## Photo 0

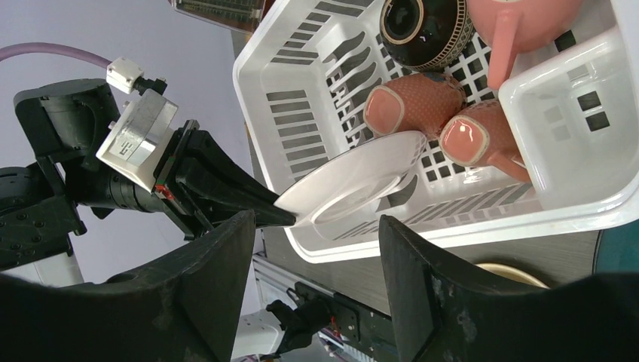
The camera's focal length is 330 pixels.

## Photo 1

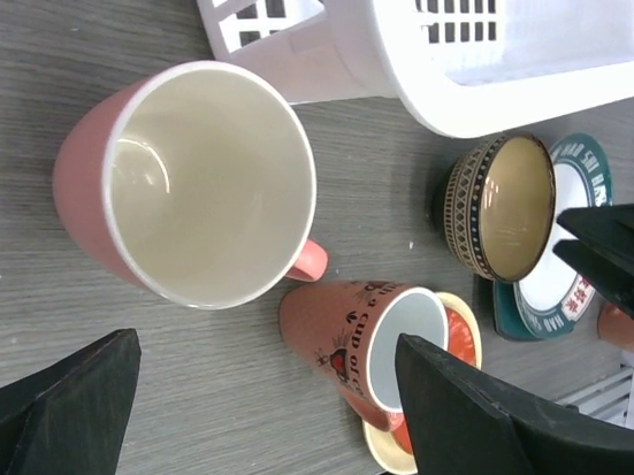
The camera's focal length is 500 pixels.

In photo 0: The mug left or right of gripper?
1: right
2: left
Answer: 1: right
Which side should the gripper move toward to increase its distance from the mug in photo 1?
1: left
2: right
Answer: 2: right
